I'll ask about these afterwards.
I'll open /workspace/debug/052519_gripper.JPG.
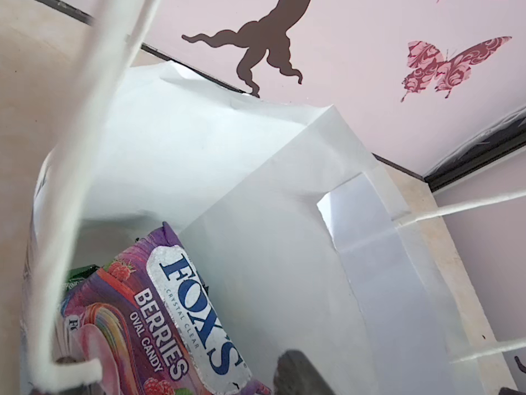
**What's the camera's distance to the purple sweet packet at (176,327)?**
9.1 inches

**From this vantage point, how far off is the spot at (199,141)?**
9.6 inches

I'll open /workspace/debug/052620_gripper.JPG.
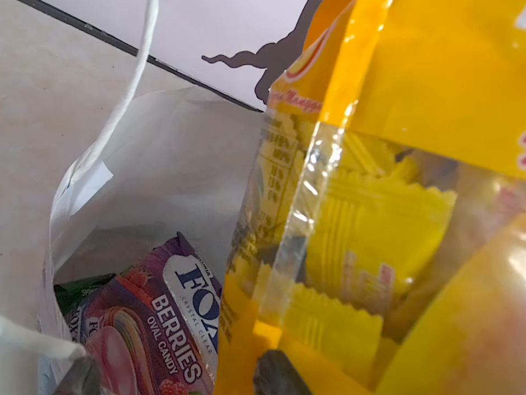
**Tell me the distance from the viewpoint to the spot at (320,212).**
4.0 inches

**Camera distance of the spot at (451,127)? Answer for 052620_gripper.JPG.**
3.8 inches

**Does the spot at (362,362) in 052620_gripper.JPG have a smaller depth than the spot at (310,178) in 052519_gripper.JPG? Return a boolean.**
True

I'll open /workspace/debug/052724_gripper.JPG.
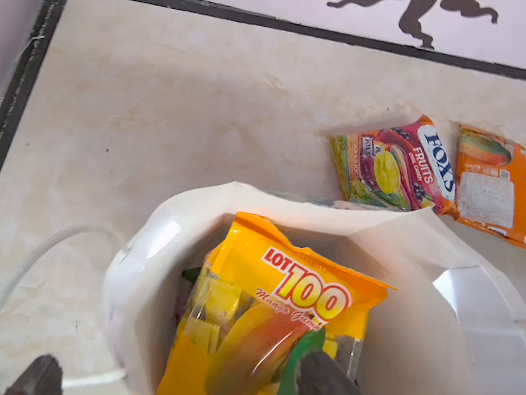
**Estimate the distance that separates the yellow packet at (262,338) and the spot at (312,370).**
7.5 inches

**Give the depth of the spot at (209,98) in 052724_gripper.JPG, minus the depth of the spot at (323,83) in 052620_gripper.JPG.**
17.2 inches

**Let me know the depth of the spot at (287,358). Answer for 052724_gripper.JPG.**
10.9 inches

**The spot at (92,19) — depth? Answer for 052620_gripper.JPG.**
21.0 inches

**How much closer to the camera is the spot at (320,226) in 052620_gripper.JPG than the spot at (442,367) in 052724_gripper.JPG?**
7.6 inches

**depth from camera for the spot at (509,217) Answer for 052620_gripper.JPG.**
4.1 inches

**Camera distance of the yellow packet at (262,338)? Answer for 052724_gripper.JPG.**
11.0 inches

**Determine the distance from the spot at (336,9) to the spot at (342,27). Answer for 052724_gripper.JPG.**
1.4 inches

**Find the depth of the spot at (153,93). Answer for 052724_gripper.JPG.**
20.0 inches

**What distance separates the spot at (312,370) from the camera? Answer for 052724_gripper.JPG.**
3.8 inches

